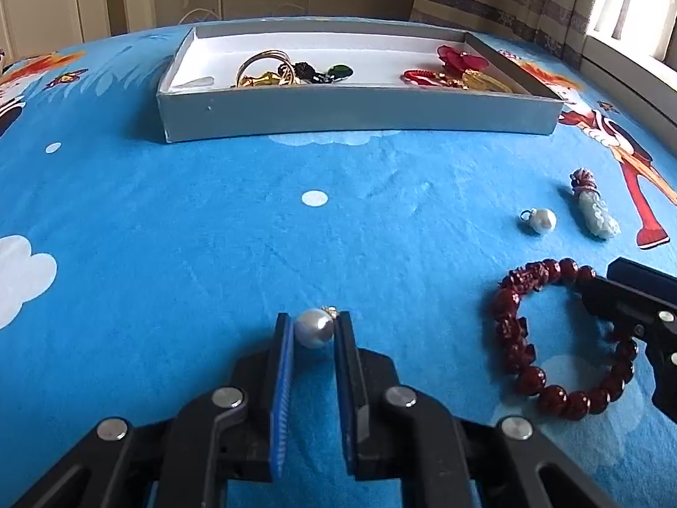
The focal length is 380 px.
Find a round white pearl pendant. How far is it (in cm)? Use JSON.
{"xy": [314, 328], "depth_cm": 12.0}
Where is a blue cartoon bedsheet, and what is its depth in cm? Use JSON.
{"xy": [169, 247], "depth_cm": 16.1}
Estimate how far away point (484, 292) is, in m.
0.151
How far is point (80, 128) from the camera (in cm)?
23.6
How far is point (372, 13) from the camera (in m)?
0.905
